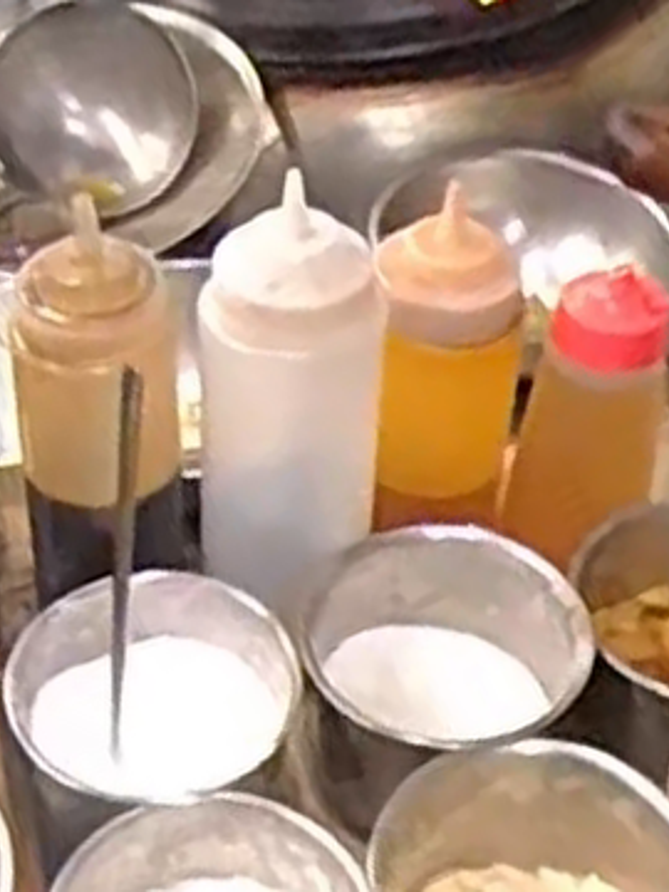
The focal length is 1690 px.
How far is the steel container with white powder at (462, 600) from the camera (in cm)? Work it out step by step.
Endpoints: (302, 636), (593, 636)
Physical size ≈ 12.7 cm
Size in pixels = 593 - 302 = 291 px
Depth = focal length · physical size / size in pixels = 1690 · 12.7 / 291 = 73.8 cm
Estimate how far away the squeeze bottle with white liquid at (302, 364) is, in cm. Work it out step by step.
Endpoints: (287, 169), (287, 608)
Physical size ≈ 18.7 cm
Size in pixels = 608 - 169 = 439 px
Depth = focal length · physical size / size in pixels = 1690 · 18.7 / 439 = 72.0 cm
